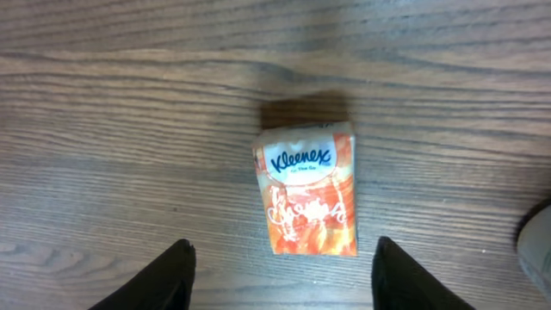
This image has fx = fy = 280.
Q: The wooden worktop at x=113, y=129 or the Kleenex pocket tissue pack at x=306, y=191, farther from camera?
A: The wooden worktop sits farther back.
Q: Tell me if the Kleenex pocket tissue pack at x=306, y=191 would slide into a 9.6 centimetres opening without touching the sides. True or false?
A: True.
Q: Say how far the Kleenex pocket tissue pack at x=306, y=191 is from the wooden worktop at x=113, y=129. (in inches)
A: 5 inches
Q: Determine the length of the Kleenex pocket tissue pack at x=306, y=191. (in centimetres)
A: I'd say 7 centimetres.
